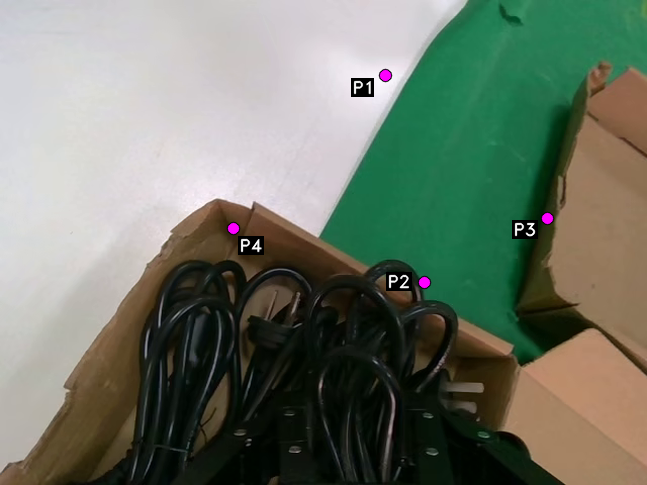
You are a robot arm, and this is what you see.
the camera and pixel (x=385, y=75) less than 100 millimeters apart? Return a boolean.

false

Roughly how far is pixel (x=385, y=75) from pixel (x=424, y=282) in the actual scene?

Best guess: 187 millimeters.

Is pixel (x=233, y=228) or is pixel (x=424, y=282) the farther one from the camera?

My answer is pixel (x=424, y=282).

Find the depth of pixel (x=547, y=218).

Somewhere near 316 millimeters.

